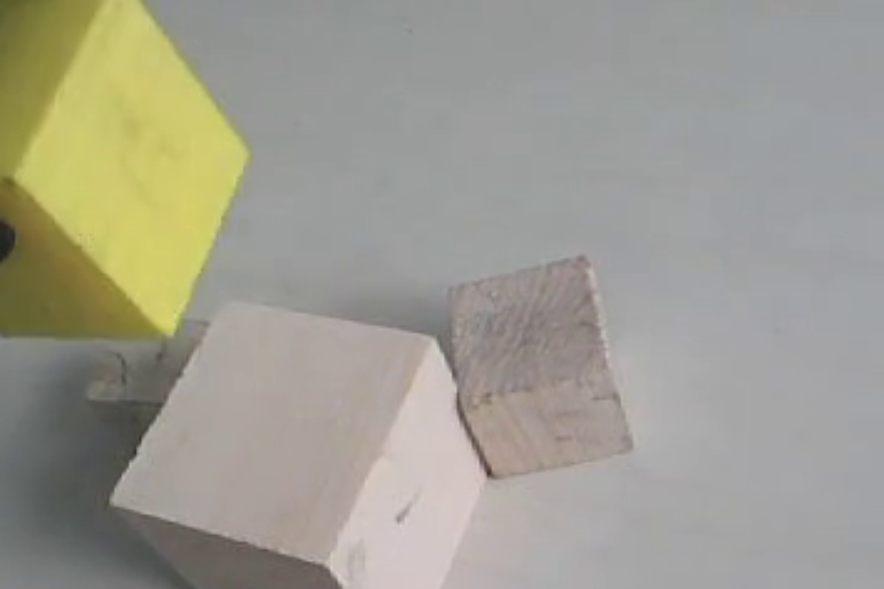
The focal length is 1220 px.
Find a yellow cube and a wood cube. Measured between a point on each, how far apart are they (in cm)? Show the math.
Yellow cube: at (50, 105), depth ~ 24.9 cm
Wood cube: at (304, 478), depth ~ 35.8 cm
Difference across the image ~ 9.1 cm
Depth difference = 35.8 - 24.9 = 10.9 cm
Straight-line distance = sqrt(difference across the image**2 + depth difference**2) = sqrt(9.1**2 + 10.9**2) = 14.2 cm
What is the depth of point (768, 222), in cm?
46.0
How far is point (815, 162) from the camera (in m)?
0.47
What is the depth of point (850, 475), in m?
0.40
